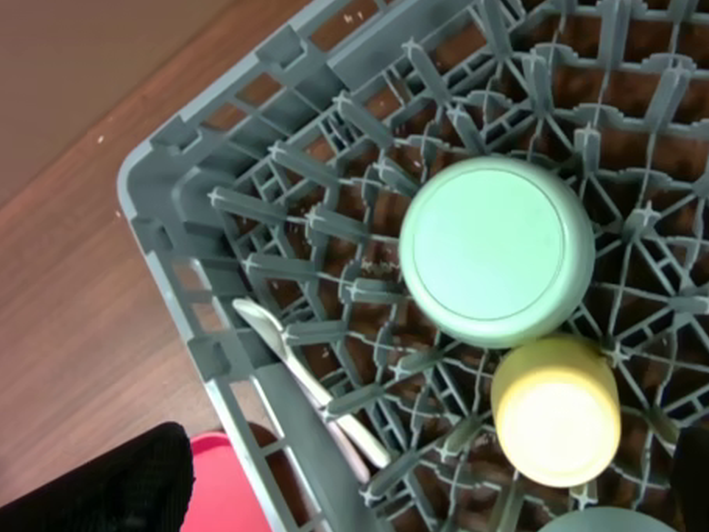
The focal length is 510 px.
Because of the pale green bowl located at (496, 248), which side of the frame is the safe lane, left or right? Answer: left
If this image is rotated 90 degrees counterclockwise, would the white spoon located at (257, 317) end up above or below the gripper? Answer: below
